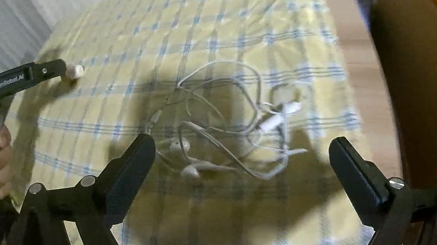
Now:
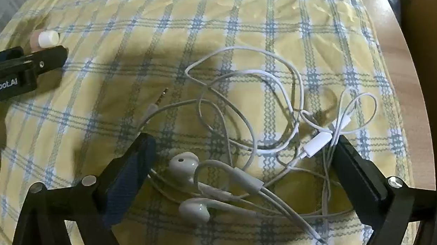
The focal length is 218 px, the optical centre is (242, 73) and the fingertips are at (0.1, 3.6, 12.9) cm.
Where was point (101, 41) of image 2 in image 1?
[118, 69]
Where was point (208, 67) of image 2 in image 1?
[196, 79]
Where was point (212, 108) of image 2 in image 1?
[199, 107]
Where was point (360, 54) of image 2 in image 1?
[315, 51]
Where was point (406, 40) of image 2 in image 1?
[371, 30]
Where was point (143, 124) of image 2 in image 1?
[152, 124]
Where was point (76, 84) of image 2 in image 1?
[103, 103]
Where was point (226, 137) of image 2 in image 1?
[209, 126]
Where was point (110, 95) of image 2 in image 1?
[129, 107]
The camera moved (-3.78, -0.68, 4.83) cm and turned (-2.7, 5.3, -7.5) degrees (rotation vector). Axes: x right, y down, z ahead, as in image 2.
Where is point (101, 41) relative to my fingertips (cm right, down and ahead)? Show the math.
Match in image 1: (118, 69)
Lens distortion: too large to triangulate
Depth ~ 16.4 cm
Right of the camera ~ -12.6 cm
Down from the camera ~ -2.9 cm
Offset = (right, down, depth) - fingertips = (-12.6, -2.9, 16.4) - (0.1, 3.6, 12.9) = (-12.7, -6.5, 3.5) cm
Would closing now pinch that exact spot? no
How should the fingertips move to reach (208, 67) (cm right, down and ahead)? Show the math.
Match in image 1: (196, 79)
Lens distortion: small
With the camera's turn undone = (196, 79) rotated by (2.7, -5.3, 7.5) degrees = (175, 61)
Disparity in x = 175 - 208 = -33 px
Pixels from centre = 175 - 242 = -67 px
Depth = (focal length * move right - pixels from centre * move ahead) / disparity = (218 * (-3.78) - (-67) * 4.83) / (-33) = (-824.04 - (-323.61)) / (-33) = -500.43 / (-33) = 15.2 cm
Right of the camera = (x - centre x) * depth / focal length = (208 - 242) * 15.2 / 218 = -2.4 cm
Down from the camera = (y - centre y) * depth / focal length = (67 - 73) * 15.2 / 218 = -0.4 cm
Offset = (right, down, depth) - fingertips = (-2.4, -0.4, 15.2) - (0.1, 3.6, 12.9) = (-2.5, -4.0, 2.3) cm
Would closing now pinch that exact spot? no
